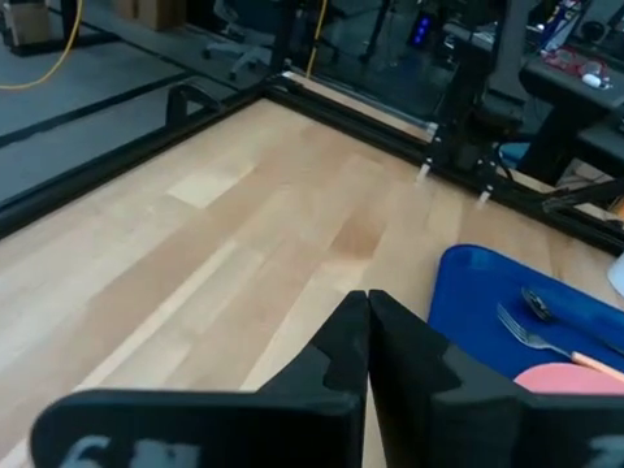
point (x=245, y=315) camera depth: 37.2 centimeters
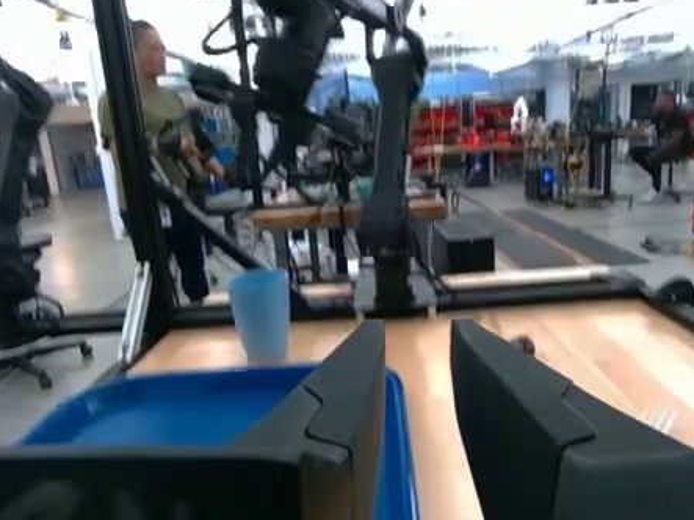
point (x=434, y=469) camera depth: 39.4 centimeters
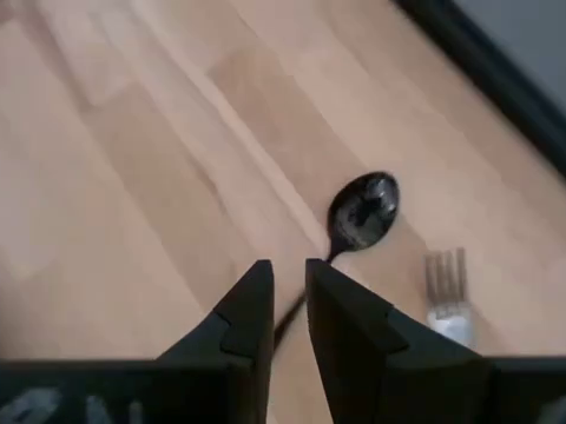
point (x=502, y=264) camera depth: 23.3 centimeters
